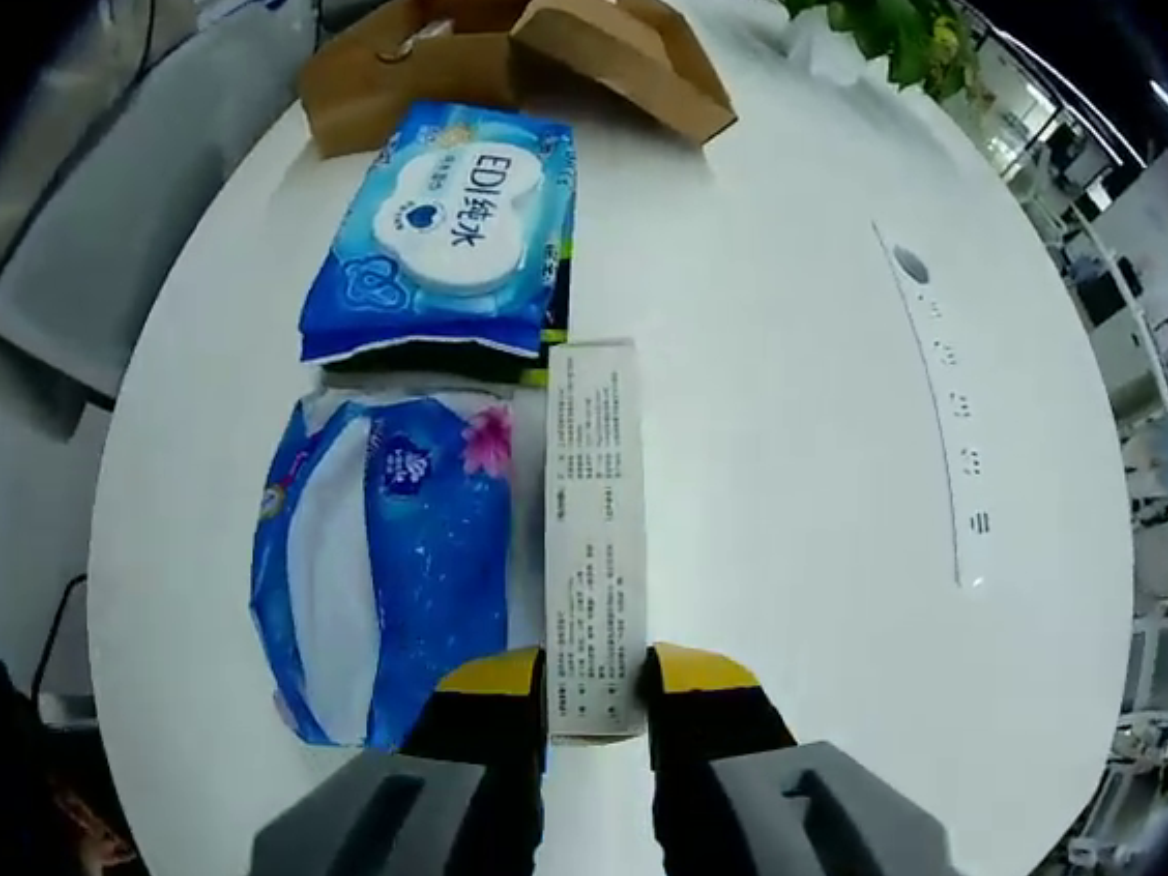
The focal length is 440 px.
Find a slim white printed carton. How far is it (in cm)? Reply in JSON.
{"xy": [595, 533], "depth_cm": 11.3}
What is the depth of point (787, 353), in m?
0.218
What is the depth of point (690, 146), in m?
0.267
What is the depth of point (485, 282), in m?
0.161
